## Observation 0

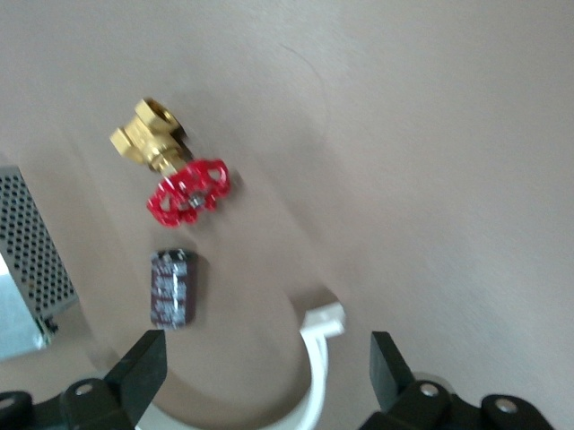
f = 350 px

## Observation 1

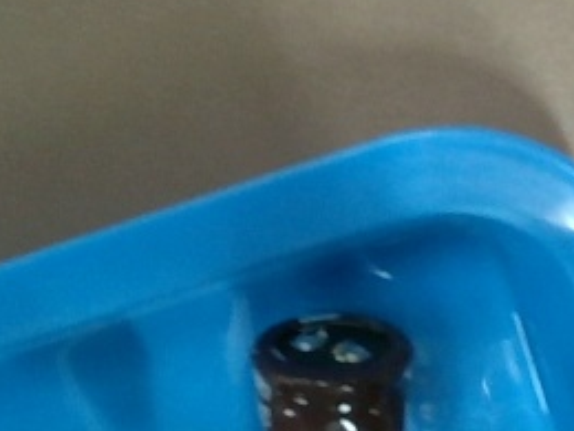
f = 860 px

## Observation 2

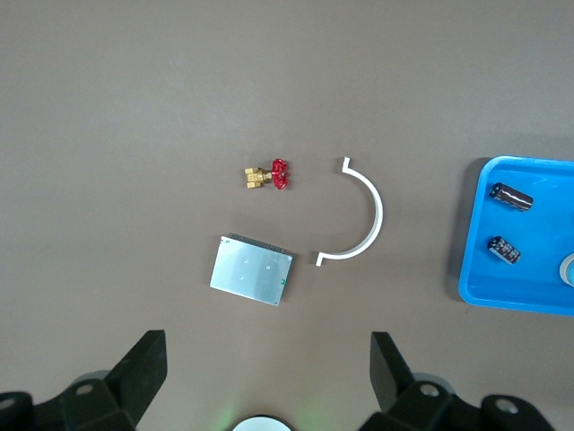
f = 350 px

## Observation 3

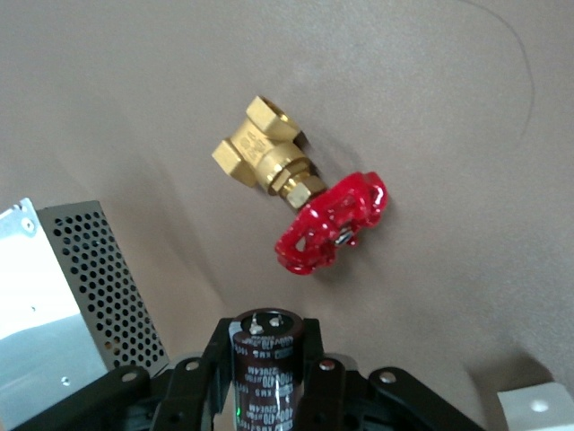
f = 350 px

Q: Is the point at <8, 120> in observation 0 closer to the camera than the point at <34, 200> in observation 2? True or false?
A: true
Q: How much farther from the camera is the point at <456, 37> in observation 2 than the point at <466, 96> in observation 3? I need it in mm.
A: 423
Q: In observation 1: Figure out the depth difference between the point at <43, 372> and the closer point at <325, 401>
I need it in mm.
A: 39
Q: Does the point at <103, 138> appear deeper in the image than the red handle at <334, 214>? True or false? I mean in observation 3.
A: true
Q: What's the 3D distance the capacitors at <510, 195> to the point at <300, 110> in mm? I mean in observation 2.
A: 383
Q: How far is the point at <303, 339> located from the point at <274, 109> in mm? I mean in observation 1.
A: 43
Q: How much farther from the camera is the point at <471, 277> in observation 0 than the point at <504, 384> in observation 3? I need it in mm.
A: 61
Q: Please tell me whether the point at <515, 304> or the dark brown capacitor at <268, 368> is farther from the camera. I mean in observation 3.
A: point at <515, 304>
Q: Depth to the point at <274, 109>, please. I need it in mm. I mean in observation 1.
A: 163
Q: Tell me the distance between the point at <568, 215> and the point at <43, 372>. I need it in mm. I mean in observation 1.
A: 112
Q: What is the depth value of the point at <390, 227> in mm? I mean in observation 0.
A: 217
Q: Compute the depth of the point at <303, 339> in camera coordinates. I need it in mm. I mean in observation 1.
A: 157
